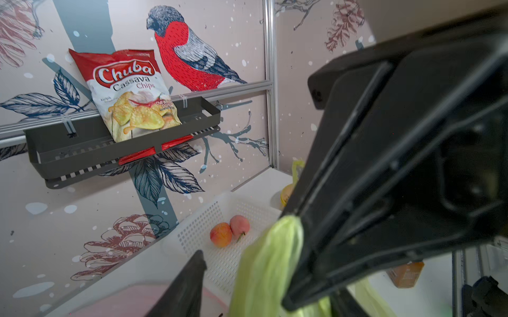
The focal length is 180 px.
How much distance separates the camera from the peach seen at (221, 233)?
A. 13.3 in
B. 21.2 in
B. 21.2 in

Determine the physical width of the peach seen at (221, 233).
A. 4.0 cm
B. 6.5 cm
B. 6.5 cm

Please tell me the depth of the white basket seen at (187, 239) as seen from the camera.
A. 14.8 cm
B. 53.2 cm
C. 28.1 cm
B. 53.2 cm

